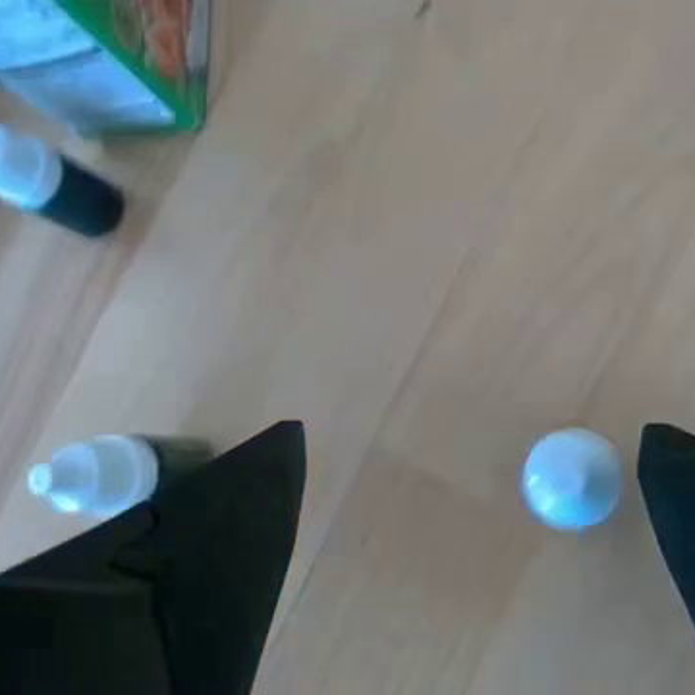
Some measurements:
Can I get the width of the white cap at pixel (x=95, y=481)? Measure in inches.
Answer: 0.6 inches
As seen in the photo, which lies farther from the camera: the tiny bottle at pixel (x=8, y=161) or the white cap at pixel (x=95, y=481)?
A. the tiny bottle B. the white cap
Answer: A.
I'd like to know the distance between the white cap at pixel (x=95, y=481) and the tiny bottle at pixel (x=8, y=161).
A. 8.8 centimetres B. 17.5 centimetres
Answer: A.
